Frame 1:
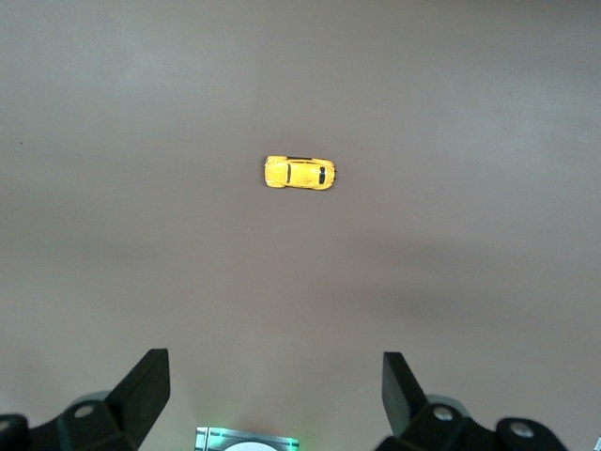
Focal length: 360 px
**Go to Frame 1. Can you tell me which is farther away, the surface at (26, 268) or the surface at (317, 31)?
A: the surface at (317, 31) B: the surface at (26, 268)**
B

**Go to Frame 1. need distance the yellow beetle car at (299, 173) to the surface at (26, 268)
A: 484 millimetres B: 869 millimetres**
A

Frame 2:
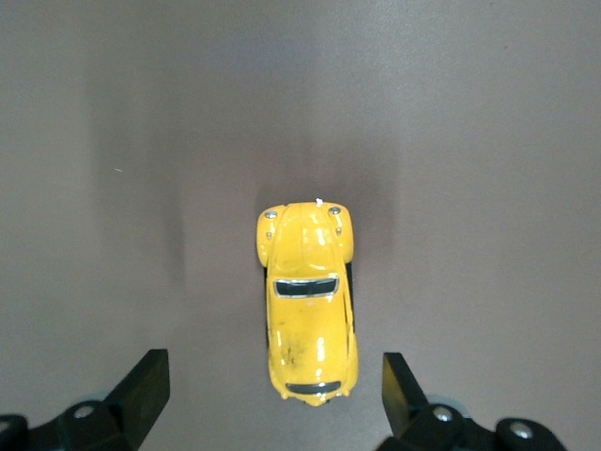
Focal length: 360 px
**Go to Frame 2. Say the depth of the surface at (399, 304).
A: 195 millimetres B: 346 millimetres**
A

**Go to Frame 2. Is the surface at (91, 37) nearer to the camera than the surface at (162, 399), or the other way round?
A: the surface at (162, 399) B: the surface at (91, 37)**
A

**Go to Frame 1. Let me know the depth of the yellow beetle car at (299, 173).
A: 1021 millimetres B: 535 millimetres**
B

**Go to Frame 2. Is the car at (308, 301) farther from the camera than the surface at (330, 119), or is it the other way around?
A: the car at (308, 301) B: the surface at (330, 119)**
B

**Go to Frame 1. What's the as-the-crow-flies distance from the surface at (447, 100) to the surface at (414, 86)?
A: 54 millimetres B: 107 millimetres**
A

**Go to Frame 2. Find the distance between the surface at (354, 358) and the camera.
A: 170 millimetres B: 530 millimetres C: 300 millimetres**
A

